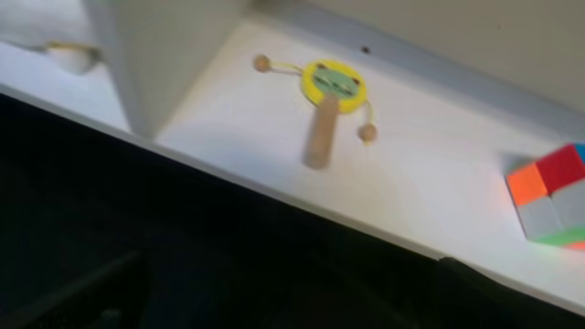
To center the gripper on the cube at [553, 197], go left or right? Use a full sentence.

The side of the gripper that the cube at [553, 197] is on is the right.

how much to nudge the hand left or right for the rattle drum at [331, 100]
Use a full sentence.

Seen from the wrist camera, the rattle drum at [331, 100] is offset from the fingertips by 0.026 m right.

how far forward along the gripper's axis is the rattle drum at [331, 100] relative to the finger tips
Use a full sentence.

Ignoring sideways offset, the rattle drum at [331, 100] is ahead of the fingertips along the gripper's axis by 0.137 m.

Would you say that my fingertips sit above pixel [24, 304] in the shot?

Yes.

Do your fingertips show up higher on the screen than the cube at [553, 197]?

No.

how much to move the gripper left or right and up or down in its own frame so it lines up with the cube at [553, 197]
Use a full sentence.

In the end effector's frame, pointing the fingers straight at the cube at [553, 197] calls for a shift of 0.165 m right and 0.033 m down.

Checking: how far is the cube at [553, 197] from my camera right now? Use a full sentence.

From where the picture was taken, the cube at [553, 197] is about 0.189 m away.

